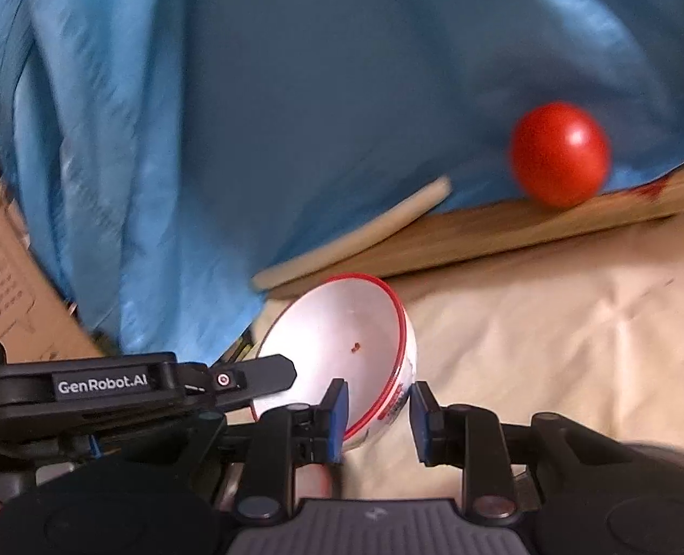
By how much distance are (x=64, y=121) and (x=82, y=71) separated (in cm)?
3.4

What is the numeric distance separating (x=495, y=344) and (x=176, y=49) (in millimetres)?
348

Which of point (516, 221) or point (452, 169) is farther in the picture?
point (452, 169)

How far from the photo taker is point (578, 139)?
20.5 cm

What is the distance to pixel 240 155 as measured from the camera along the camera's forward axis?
0.376 metres

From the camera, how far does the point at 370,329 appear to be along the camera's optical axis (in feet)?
0.578

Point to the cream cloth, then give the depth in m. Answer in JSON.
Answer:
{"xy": [616, 351], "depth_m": 0.206}

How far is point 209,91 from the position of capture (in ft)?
1.110

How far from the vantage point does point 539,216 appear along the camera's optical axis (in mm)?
253

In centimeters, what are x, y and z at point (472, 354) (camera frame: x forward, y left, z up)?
(28.8, -9.8, -5.8)

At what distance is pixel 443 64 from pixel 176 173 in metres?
0.241

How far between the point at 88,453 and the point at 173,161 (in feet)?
0.861

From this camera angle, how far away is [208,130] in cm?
36.1

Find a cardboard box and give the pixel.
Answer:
(5,265)

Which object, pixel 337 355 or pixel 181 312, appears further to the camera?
pixel 181 312

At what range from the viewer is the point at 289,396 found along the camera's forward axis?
0.180 m

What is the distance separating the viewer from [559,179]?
0.222 metres

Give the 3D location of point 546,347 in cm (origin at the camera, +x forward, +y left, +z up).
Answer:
(24.6, -14.0, -4.8)
